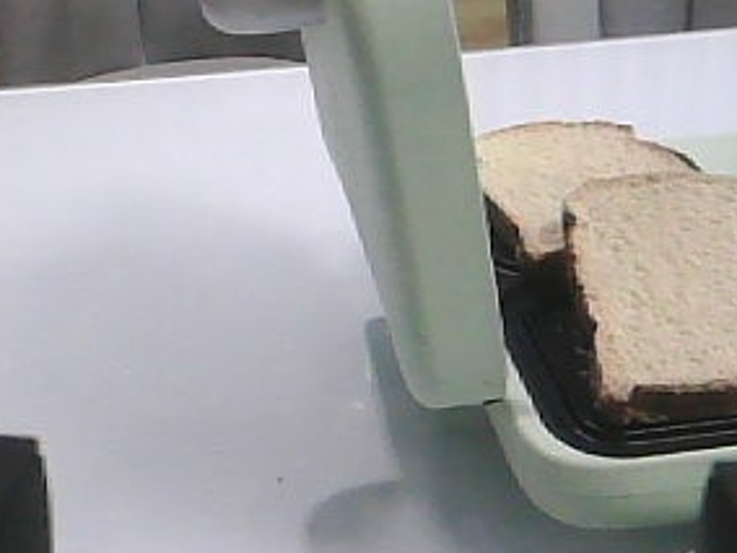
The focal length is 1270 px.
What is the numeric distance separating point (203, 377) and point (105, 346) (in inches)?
2.31

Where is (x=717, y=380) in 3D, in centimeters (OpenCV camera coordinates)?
(12.3, 3.6, 44.8)

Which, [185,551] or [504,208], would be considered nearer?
[185,551]

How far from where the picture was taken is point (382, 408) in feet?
1.856

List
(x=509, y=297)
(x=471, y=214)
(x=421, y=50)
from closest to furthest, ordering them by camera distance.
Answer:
(x=421, y=50) → (x=471, y=214) → (x=509, y=297)

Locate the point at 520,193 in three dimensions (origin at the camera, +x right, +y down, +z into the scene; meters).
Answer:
(0.071, -0.039, 0.593)

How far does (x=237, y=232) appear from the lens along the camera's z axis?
2.351 feet

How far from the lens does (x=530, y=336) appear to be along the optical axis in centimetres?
51.2

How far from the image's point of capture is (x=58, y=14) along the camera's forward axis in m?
1.660

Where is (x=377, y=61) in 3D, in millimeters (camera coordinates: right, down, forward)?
(3, -60, 350)

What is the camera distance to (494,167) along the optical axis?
0.618 m

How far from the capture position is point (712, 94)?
2.875 ft

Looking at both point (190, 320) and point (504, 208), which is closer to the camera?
point (504, 208)

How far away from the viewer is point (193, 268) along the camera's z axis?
680 millimetres

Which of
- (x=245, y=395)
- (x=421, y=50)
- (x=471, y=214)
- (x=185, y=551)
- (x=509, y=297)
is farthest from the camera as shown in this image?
(x=245, y=395)

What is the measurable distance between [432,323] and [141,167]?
17.22 inches

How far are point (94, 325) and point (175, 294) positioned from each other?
4.6cm

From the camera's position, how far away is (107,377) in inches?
23.33

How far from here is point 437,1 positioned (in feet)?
1.130

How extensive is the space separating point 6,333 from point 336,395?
6.81 inches

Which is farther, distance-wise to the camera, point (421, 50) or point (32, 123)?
point (32, 123)

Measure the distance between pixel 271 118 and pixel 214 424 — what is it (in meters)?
0.345
